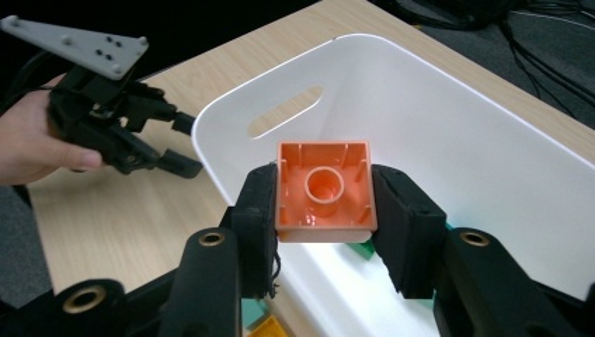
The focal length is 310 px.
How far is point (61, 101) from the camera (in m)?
0.25
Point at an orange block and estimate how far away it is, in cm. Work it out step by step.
Pixel: (324, 209)
Opposite edges: (326, 142), (326, 242)
Size in the image = 242 − 142 = 100 px
True size ≈ 3.3 cm
Depth = focal length × true size / size in the image = 310 × 3.3 / 100 = 10.2 cm
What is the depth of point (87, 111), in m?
0.26
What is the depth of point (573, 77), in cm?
135.2
